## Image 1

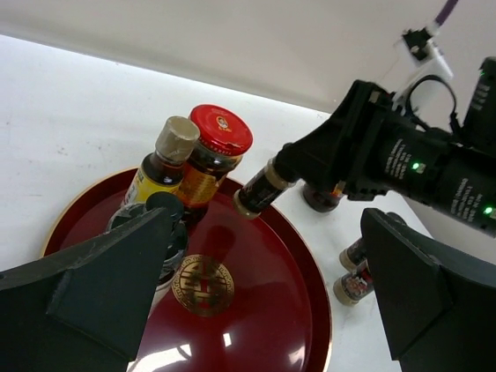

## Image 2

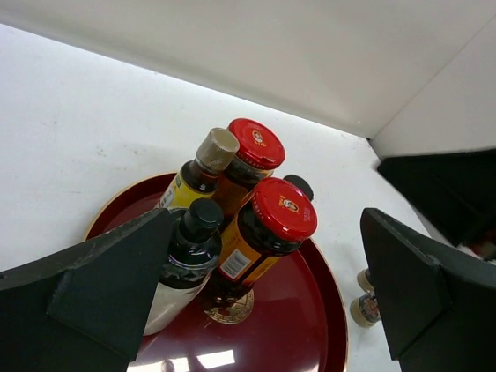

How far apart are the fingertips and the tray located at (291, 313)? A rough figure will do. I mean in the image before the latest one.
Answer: 29 centimetres.
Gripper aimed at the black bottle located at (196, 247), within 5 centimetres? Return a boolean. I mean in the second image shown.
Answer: False
